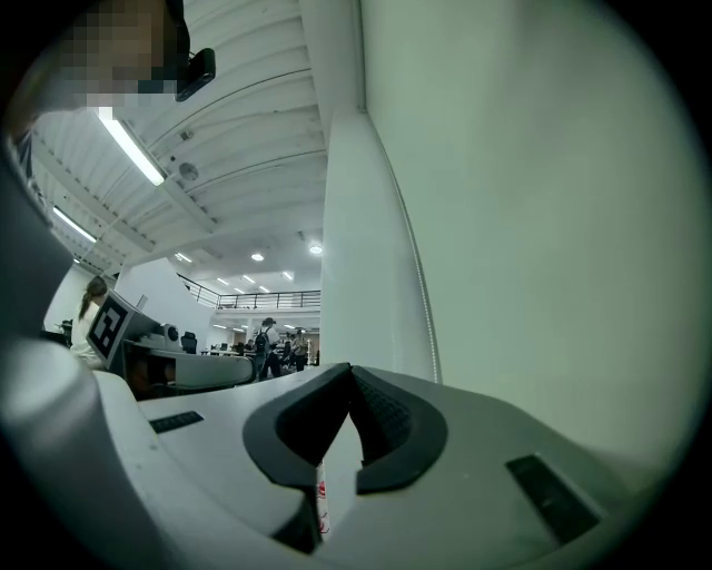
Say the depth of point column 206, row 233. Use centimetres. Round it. 184 cm
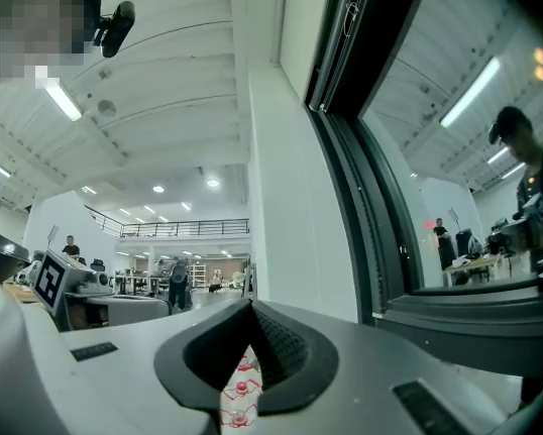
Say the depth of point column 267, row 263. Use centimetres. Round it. 38 cm
